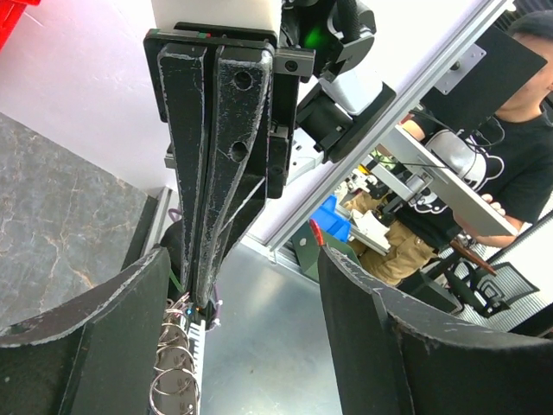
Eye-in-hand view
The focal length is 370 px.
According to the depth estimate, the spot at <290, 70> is 17.7 cm from the camera.
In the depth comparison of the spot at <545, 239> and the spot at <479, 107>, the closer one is the spot at <479, 107>.
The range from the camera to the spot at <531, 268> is 389.1 cm.
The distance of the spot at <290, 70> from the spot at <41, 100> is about 70.6 cm.
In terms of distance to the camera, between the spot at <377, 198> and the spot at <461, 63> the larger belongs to the spot at <377, 198>.
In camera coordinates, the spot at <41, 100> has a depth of 68.9 cm.
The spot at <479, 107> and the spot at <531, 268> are 375.4 cm apart.
